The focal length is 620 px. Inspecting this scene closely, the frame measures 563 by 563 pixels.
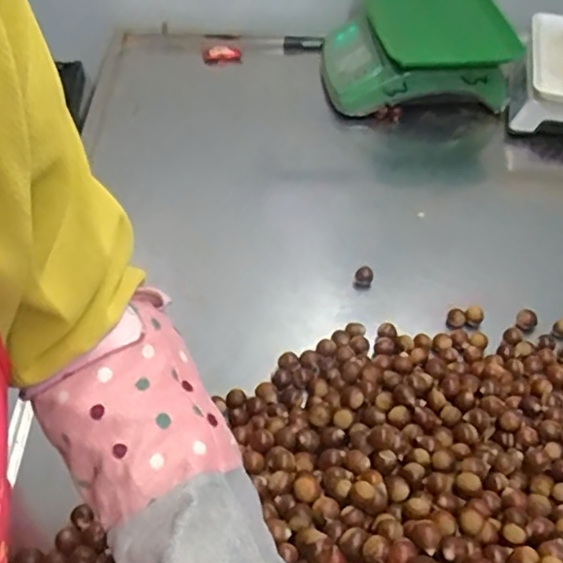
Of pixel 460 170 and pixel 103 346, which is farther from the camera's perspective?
pixel 460 170

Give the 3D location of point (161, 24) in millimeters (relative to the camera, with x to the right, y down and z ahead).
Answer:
(-217, -464, 1179)

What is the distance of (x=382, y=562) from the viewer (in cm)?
44.7

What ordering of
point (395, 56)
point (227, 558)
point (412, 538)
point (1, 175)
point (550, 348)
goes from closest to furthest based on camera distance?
point (1, 175)
point (227, 558)
point (412, 538)
point (550, 348)
point (395, 56)

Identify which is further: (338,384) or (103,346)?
(338,384)

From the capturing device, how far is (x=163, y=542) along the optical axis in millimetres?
335

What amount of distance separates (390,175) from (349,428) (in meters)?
0.539

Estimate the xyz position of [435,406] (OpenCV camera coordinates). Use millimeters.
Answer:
(156, 128, 623)

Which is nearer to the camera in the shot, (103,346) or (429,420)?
(103,346)

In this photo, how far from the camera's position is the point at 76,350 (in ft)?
1.189

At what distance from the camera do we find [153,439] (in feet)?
1.168

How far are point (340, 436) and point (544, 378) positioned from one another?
24.3 cm

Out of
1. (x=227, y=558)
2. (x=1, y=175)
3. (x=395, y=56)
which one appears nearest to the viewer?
(x=1, y=175)

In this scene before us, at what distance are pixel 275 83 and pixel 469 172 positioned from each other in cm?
37.2

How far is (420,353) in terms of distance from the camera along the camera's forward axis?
692mm

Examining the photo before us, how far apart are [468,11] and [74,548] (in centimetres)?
95.9

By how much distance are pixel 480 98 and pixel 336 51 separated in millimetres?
262

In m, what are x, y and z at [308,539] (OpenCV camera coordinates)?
(0.021, 0.198, 0.464)

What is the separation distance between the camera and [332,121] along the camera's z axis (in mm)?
1052

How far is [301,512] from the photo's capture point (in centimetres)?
49.9

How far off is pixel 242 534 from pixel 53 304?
0.164 m

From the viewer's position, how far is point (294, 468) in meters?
0.553

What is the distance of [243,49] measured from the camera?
117.4 cm
